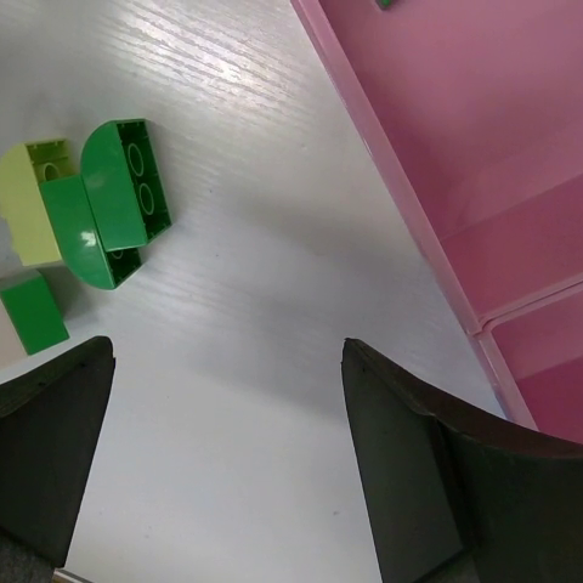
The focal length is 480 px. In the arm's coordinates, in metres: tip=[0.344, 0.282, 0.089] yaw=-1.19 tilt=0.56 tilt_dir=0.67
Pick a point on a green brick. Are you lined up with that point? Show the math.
Green brick: at (120, 176)
Going straight down, the gripper lands at: (260, 279)
Gap right in the image ~ -0.048 m
Gap up in the image ~ 0.048 m
Image right, in the arm's axes = (cos(yaw), sin(yaw)) = (cos(-1.19), sin(-1.19)) = (0.372, -0.928)
Image up, in the arm's axes = (-sin(yaw), cos(yaw)) = (0.928, 0.372)
Move = gap right * image right + gap up * image up = -0.048 * (0.372, -0.928) + 0.048 * (0.928, 0.372) = (0.027, 0.062) m
New position = tip + move = (0.344, 0.282) + (0.027, 0.062) = (0.371, 0.344) m
Length of the move = sqrt(0.027**2 + 0.062**2) = 0.068 m
Lined up (within 0.02 m)? 0.068 >= 0.02, so no
